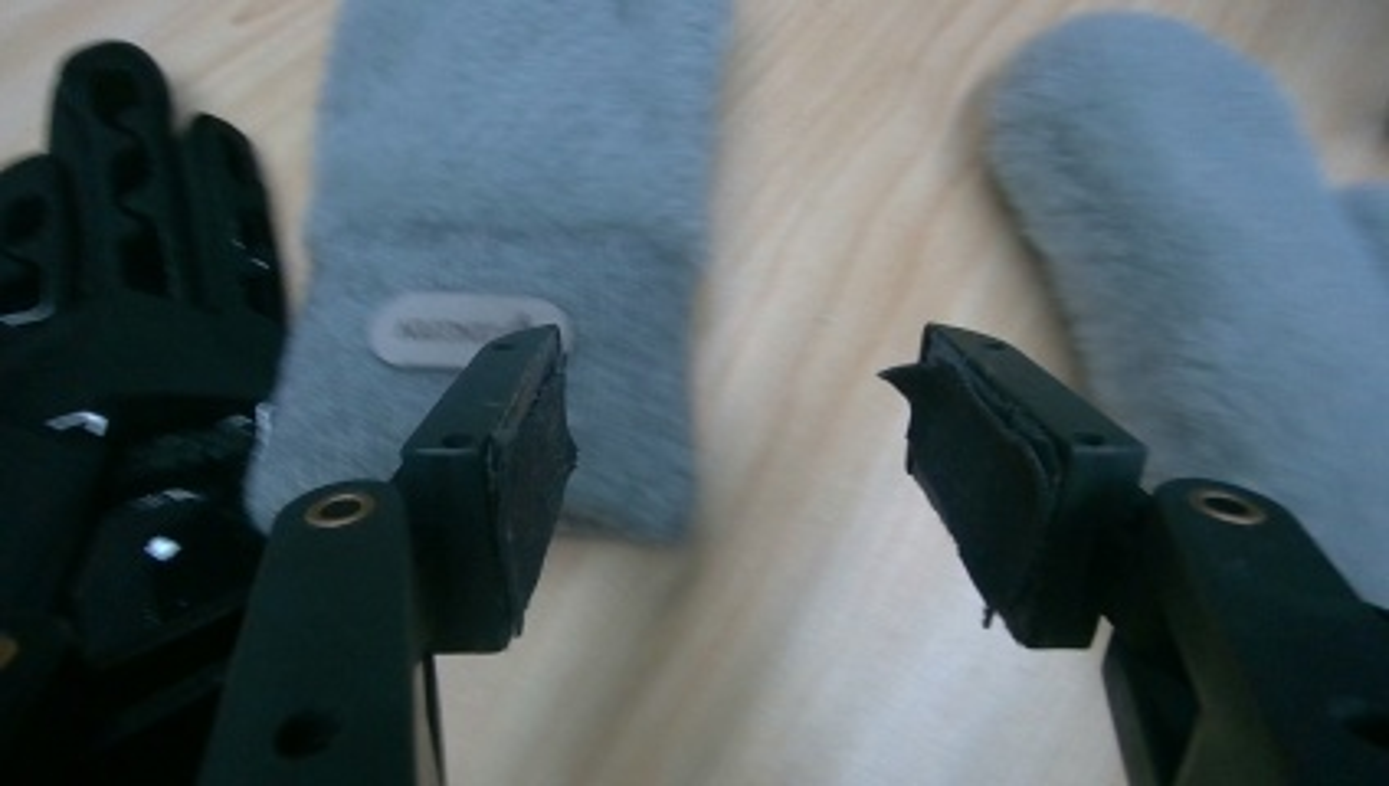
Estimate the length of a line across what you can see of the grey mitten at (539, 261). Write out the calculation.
Physical size ≈ 9.4 cm
Endpoints: (308, 244), (697, 274)
Apparent size = √((697 - 308)² + (274 - 244)²) = 390 px
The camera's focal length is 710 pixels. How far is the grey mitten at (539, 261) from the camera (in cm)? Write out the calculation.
Distance from the camera = focal length × physical size / apparent size = 710 × 9.4 / 390 = 17.1 cm
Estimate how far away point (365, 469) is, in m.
0.144
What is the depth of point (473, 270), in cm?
16.6
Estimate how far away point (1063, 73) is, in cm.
18.0
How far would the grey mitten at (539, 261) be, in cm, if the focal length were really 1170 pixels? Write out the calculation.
Distance from the camera = focal length × physical size / apparent size = 1170 × 9.4 / 390 = 28.2 cm
